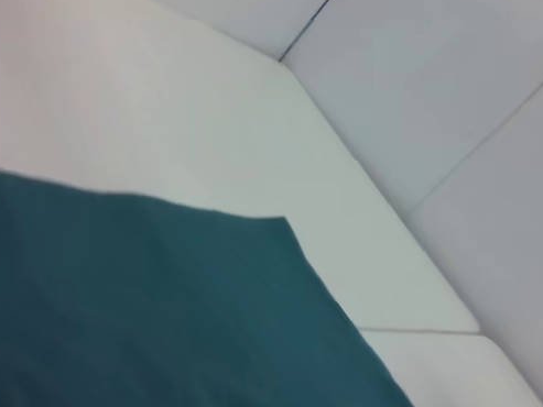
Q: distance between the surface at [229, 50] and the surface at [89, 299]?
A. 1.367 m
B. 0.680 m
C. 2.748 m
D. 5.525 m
B. 0.680 m
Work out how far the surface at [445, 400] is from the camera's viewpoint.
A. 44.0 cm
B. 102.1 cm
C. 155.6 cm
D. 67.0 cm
D. 67.0 cm
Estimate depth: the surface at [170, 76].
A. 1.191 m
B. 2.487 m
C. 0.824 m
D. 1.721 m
C. 0.824 m
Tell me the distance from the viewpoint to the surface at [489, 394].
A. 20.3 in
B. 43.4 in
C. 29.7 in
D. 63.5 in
C. 29.7 in
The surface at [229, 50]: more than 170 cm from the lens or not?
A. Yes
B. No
B. No
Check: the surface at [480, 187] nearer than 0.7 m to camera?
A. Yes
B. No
B. No
